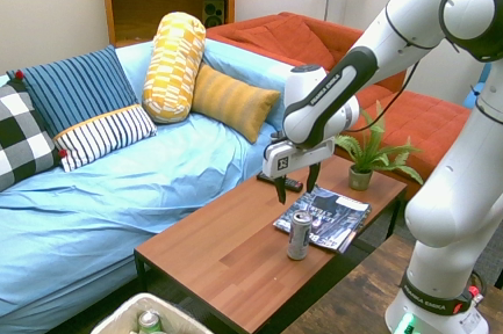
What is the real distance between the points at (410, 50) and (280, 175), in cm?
43.3
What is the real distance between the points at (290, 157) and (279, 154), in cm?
4.2
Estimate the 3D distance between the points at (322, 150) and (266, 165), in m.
0.157
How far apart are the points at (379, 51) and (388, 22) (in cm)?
4.7
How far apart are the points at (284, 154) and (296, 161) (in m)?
0.051
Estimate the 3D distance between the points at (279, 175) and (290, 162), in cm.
4.1
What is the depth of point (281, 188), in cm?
114.9
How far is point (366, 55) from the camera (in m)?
0.784
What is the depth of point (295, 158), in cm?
110.8
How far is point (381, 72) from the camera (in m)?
0.795
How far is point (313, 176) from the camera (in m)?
1.185
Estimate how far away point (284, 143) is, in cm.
108.4
